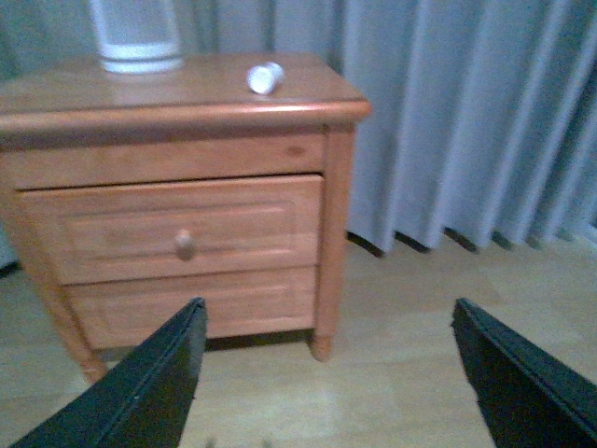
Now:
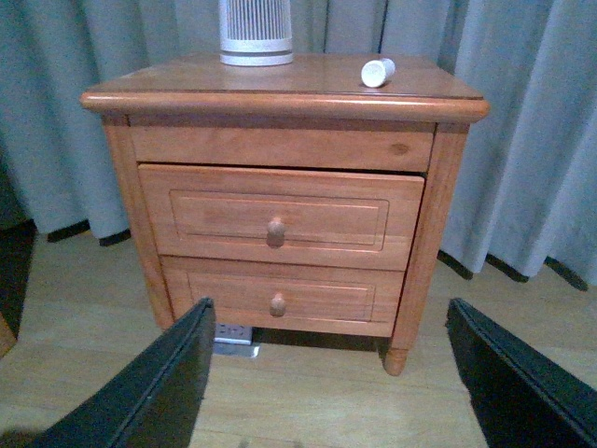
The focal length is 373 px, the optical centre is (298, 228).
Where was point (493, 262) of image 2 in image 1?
[401, 238]
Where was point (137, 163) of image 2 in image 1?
[16, 192]
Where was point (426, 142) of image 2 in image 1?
[319, 143]
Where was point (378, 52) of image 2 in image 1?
[268, 48]
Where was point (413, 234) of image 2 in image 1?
[321, 229]
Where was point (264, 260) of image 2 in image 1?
[178, 275]
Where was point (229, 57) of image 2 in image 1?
[110, 64]
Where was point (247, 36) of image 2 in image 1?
[129, 41]
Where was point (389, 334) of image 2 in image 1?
[313, 325]
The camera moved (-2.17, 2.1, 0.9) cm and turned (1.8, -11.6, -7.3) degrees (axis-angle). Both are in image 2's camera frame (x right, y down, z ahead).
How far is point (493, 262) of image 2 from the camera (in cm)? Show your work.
Same point in image 1: (401, 238)
Lens distortion: small
Without the rotation = (401, 238) rotated by (-1.8, 11.6, 7.3) degrees = (485, 270)
Shift in x = 485 - 493 = -8 px, too small to triangulate
Depth ~ 98.1 cm
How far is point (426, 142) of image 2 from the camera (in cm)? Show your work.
Same point in image 1: (319, 143)
Lens distortion: small
Without the rotation = (319, 143) rotated by (-1.8, 11.6, 7.3) degrees = (406, 161)
Shift in x = 406 - 426 = -20 px
Pixels from centre = 406 - 298 = 108 px
Depth = (focal length * move right - pixels from centre * move ahead) / shift = (373 * (-2.17) - 108 * 0.9) / (-20) = (-809.41 - 97.2) / (-20) = -906.61 / (-20) = 45.3 cm
